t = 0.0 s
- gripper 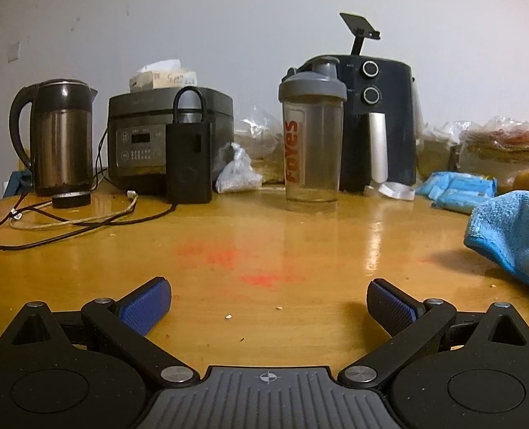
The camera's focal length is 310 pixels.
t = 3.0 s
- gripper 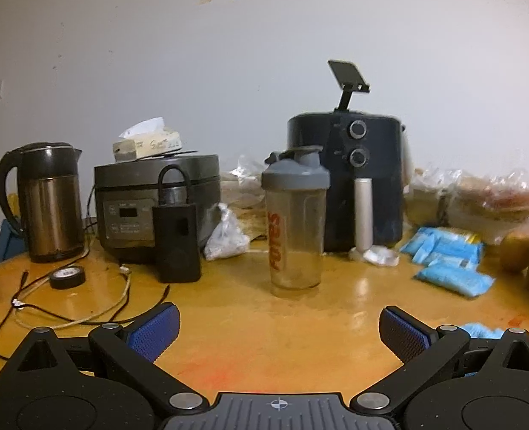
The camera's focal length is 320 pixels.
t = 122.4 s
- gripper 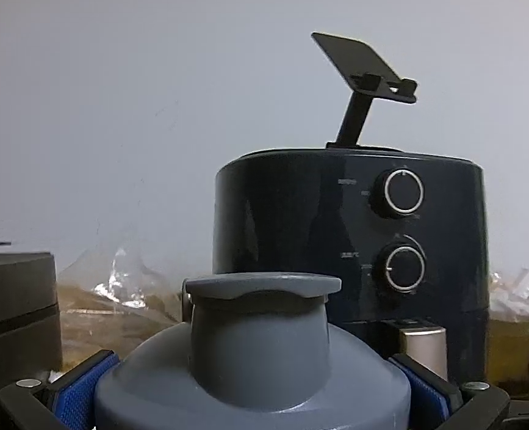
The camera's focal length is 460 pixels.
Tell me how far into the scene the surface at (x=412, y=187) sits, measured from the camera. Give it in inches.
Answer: That's 13.3 inches.
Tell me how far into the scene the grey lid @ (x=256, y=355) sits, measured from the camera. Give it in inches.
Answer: 3.6 inches from the camera.
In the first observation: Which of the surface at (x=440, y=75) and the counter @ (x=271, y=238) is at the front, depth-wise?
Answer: The counter @ (x=271, y=238) is the nearer one.
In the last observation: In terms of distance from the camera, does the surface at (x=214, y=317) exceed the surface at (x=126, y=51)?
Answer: No
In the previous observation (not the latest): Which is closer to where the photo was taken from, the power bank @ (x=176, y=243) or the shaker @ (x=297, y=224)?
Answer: The shaker sits closer.
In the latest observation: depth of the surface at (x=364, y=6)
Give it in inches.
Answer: Somewhere near 34.0 inches.
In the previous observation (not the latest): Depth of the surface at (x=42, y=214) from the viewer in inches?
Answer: Maybe 23.4 inches.
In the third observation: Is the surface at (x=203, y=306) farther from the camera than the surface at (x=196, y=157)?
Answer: No
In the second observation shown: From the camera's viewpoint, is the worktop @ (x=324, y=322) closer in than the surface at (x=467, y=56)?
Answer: Yes
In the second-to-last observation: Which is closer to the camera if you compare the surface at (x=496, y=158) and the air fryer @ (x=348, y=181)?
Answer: the air fryer @ (x=348, y=181)
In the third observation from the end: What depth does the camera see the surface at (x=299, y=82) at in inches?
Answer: That's 14.8 inches.
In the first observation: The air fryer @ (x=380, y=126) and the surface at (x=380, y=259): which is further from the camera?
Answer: That would be the air fryer @ (x=380, y=126).
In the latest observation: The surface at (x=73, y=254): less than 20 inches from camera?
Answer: No
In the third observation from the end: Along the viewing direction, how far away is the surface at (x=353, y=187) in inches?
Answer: 24.2 inches.
